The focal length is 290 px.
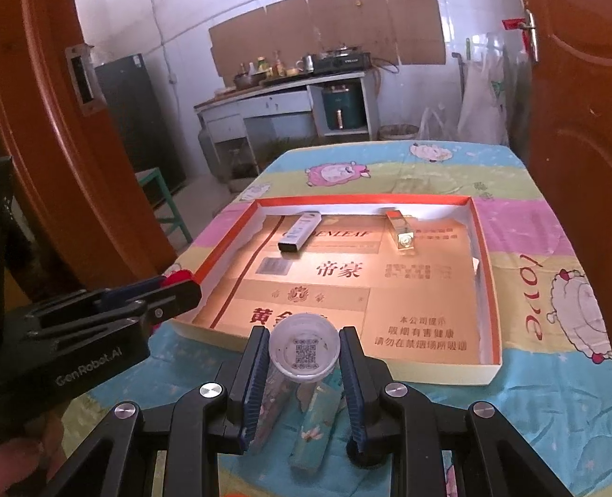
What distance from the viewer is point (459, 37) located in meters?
1.368

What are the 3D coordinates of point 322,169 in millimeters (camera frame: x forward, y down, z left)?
(554, -155, -32)

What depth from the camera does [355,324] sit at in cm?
24.6

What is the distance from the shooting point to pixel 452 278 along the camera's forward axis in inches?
9.98

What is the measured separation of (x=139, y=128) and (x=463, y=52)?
8.868 ft

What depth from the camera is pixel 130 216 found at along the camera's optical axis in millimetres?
334

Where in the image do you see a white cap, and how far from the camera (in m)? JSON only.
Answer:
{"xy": [305, 351], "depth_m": 0.112}

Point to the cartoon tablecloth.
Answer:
(547,389)

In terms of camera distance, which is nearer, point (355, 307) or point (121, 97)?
point (355, 307)

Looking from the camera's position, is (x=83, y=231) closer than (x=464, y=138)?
Yes

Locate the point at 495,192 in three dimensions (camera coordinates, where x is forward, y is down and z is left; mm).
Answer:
(369, -87, -286)

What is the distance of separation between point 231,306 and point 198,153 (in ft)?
9.168

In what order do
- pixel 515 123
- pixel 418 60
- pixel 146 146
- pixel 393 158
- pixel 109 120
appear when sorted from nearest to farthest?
pixel 109 120 < pixel 393 158 < pixel 515 123 < pixel 418 60 < pixel 146 146

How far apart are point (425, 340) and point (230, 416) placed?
7.58 inches

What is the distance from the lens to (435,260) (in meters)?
0.277

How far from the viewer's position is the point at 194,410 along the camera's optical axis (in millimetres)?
63

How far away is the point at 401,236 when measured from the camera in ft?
0.980

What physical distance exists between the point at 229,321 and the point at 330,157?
1.415ft

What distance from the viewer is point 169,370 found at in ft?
0.809
